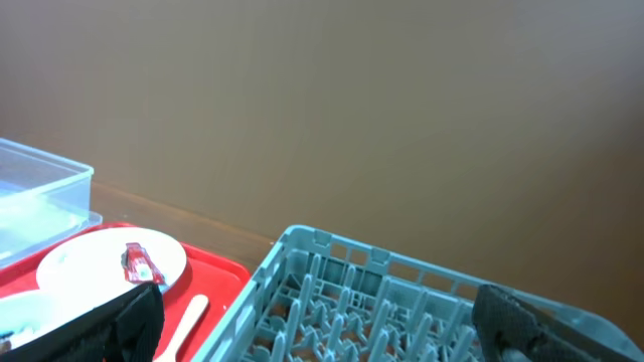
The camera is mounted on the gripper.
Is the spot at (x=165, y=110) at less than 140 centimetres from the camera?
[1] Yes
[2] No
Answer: 1
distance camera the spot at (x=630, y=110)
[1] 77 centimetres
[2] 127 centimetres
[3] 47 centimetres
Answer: 3
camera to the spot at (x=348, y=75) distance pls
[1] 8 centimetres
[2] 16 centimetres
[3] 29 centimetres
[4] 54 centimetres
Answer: 4
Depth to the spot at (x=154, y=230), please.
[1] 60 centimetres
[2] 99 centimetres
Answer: 1
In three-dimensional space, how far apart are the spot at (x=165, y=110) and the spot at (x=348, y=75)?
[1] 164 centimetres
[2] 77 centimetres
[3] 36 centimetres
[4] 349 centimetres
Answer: 3
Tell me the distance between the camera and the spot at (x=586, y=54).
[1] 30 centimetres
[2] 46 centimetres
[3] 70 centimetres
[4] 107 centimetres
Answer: 2
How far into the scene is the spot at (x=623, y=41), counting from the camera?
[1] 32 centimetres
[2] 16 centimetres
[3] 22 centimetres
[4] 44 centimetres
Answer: 4
